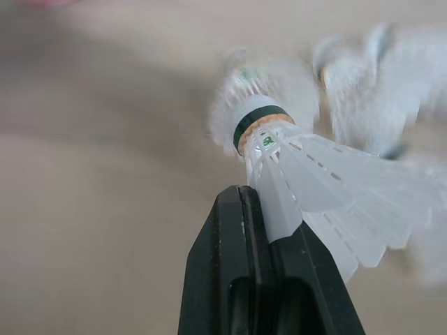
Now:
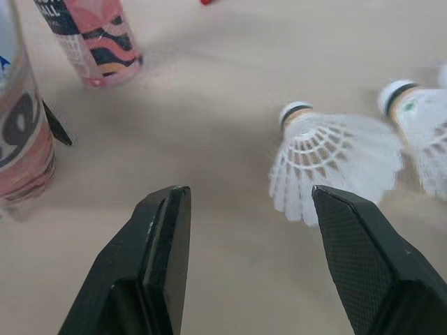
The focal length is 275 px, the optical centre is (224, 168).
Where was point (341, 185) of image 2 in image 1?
hidden
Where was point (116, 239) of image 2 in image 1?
on the gripper
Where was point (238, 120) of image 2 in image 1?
[152, 59]
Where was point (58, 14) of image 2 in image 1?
out of view
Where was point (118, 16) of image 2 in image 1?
out of view
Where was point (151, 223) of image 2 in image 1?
on the gripper
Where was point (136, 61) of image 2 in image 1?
out of view
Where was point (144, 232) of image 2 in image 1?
on the gripper
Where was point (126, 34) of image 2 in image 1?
out of view
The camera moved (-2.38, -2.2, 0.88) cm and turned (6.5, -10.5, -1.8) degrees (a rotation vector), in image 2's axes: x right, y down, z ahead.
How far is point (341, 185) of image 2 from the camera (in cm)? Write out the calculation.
Match in image 1: hidden, so can't triangulate
Depth ≈ 16.9 cm
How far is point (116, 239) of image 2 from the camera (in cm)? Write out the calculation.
Match in image 1: it moves with the camera, so can't triangulate
Depth ≈ 6.5 cm
